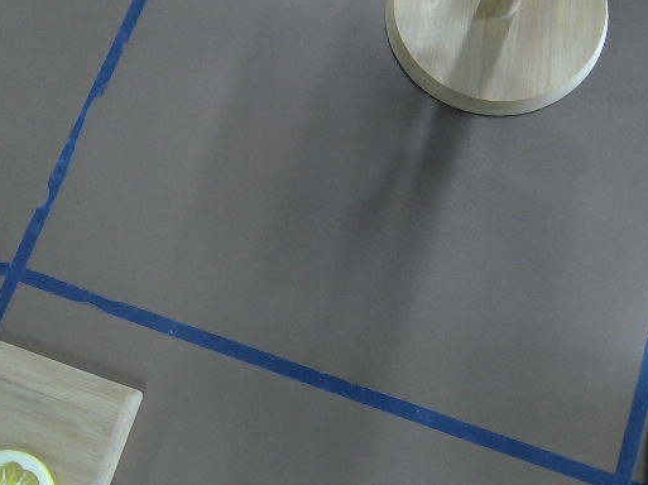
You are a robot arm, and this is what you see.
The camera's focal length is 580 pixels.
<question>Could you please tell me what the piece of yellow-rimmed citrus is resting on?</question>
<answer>A wooden board</answer>
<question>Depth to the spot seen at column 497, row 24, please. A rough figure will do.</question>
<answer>0.39 m.</answer>
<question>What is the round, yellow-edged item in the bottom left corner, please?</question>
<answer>A lemon slice</answer>
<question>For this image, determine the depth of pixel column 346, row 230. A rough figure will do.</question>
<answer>0.38 m.</answer>
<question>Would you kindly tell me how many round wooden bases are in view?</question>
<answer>One</answer>
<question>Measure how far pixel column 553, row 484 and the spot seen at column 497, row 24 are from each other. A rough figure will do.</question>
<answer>0.30 m.</answer>
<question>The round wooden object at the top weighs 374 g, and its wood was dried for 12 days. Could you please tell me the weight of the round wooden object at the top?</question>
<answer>The round wooden object at the top weighs 374 g.</answer>
